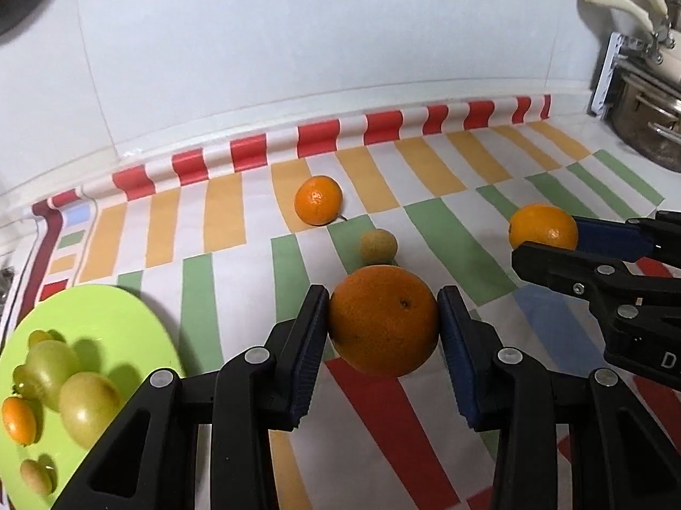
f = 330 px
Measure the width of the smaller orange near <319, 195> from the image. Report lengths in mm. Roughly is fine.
I'd say 38 mm.
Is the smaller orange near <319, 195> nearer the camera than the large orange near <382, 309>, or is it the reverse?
The large orange.
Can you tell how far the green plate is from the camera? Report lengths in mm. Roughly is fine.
162 mm or so.
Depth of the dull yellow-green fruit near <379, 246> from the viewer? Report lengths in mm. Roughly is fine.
It's 234 mm away.
